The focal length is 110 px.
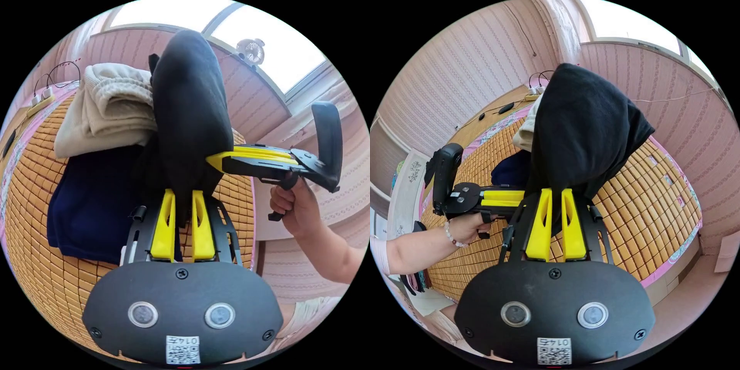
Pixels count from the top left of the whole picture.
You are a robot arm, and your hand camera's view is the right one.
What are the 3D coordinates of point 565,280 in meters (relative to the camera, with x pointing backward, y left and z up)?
(-0.040, -0.005, -0.044)

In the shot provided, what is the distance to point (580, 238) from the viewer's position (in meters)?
0.067

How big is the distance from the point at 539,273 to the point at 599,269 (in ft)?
0.099

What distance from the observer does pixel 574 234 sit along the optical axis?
0.228 feet

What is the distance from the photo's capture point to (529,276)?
0.041 metres

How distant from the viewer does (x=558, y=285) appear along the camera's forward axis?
0.124 ft

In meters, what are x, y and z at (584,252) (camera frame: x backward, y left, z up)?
(-0.059, -0.018, -0.040)

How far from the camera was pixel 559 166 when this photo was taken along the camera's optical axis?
0.100 meters

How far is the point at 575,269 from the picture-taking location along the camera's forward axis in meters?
0.044

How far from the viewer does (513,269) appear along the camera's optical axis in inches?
1.71

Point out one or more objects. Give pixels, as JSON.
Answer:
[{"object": "shirt", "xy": [585, 127]}, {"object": "power strip", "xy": [532, 97]}]

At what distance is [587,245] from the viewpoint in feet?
0.206

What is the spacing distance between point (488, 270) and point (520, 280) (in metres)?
0.019
